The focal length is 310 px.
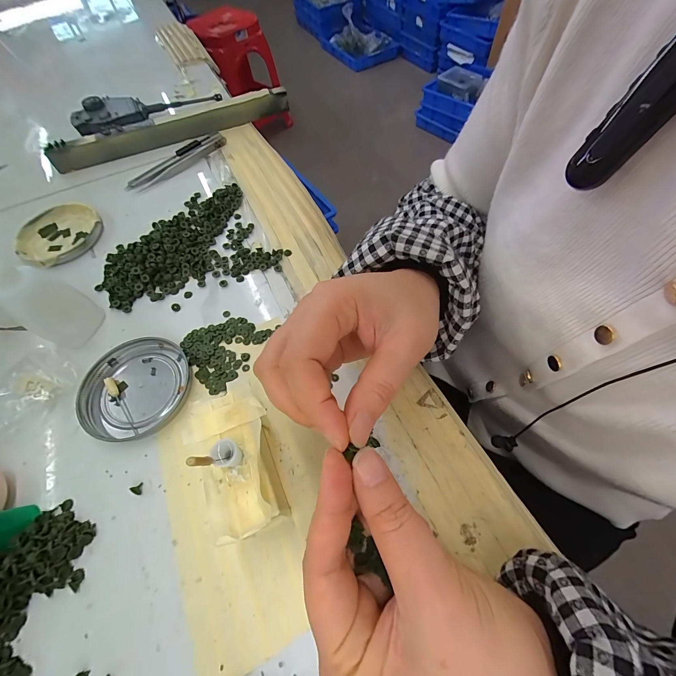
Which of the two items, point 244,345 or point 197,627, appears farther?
point 244,345

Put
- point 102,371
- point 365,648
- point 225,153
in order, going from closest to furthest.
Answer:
point 365,648
point 102,371
point 225,153

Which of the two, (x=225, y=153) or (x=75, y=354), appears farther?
(x=225, y=153)

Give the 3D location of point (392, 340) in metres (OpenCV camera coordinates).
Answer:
(0.028, 0.001, 0.157)

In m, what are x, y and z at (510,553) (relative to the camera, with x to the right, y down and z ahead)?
(0.098, 0.122, 0.176)

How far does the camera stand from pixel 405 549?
11.6cm

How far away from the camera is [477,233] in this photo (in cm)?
27.7

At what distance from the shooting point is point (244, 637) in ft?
0.546

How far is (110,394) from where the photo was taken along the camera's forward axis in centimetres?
23.5

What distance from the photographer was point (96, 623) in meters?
0.172

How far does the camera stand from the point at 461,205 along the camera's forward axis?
0.907 feet

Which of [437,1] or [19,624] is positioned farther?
[437,1]

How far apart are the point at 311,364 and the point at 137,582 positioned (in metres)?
0.174

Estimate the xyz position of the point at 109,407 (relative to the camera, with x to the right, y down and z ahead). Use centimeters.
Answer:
(-17.1, 5.2, 23.2)

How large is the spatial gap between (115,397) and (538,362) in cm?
31.0

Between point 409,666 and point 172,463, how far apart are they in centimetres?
17.5

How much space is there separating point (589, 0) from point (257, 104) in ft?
1.184

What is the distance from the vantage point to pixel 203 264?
294mm

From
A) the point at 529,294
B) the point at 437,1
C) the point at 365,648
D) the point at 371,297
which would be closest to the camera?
the point at 365,648

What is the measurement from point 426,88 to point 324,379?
2.072m

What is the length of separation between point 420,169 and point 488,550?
6.572 ft

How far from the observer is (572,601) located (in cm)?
11.5

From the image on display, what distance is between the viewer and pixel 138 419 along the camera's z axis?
22.7 cm
